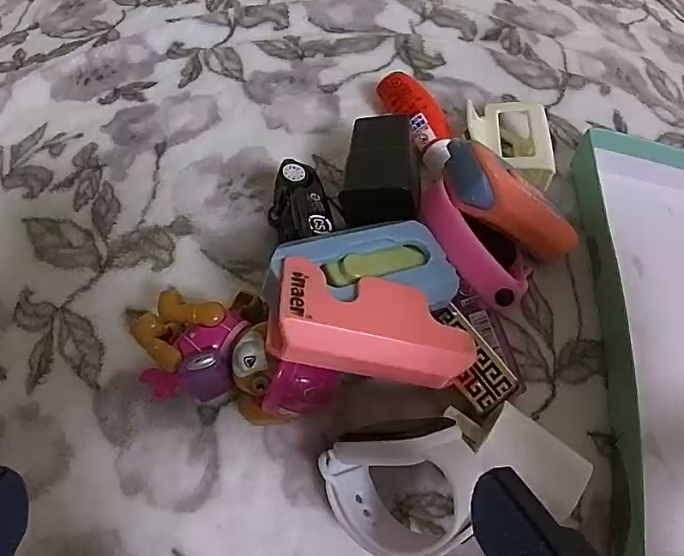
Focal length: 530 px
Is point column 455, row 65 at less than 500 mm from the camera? yes
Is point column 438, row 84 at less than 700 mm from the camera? yes
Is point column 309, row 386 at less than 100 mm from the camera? no
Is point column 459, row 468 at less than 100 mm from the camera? no
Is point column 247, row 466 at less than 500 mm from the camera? yes
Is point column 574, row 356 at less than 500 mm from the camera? yes
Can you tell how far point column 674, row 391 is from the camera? 217 mm
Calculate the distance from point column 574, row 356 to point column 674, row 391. 60 mm
